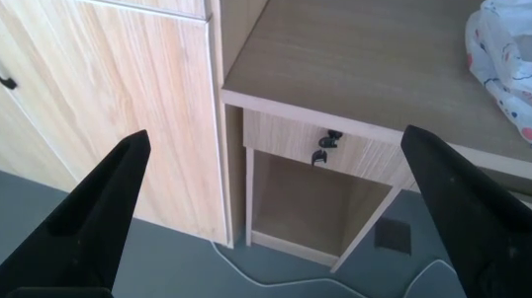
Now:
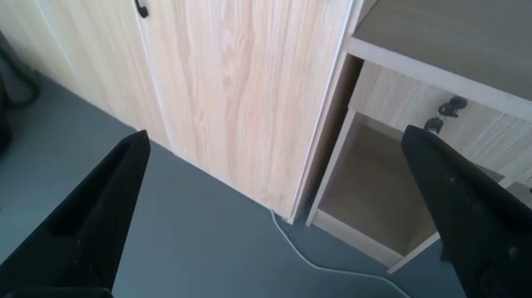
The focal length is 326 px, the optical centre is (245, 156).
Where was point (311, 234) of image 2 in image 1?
[254, 253]
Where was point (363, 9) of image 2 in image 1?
[226, 61]
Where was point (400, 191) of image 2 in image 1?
[327, 193]
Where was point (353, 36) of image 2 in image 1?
[223, 88]
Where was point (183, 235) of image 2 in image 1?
[124, 286]
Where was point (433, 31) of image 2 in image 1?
[300, 67]
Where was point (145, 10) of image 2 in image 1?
[12, 81]
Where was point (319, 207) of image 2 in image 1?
[253, 229]
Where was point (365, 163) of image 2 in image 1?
[290, 172]
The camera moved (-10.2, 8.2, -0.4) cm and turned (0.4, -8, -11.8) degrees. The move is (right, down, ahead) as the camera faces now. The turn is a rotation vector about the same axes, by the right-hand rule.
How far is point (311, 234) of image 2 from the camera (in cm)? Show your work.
In image 1: (254, 253)
Lens distortion: small
Without the rotation = (254, 253) rotated by (-0.4, 8, 11.8) degrees = (279, 261)
Disparity in x = 279 - 311 = -32 px
Pixels from centre = 279 - 245 = 34 px
Depth = (focal length × move right - pixels from centre × move ahead) / disparity = (326 × (-10.2) - 34 × (-0.4)) / (-32) = (-3325.2 - (-13.6)) / (-32) = -3311.6 / (-32) = 103.5 cm
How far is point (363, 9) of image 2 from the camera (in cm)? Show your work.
In image 1: (226, 61)
Lens distortion: small
Without the rotation = (226, 61) rotated by (-0.4, 8, 11.8) degrees = (291, 66)
Disparity in x = 291 - 363 = -72 px
Pixels from centre = 291 - 245 = 46 px
Depth = (focal length × move right - pixels from centre × move ahead) / disparity = (326 × (-10.2) - 46 × (-0.4)) / (-72) = (-3325.2 - (-18.4)) / (-72) = -3306.8 / (-72) = 45.9 cm
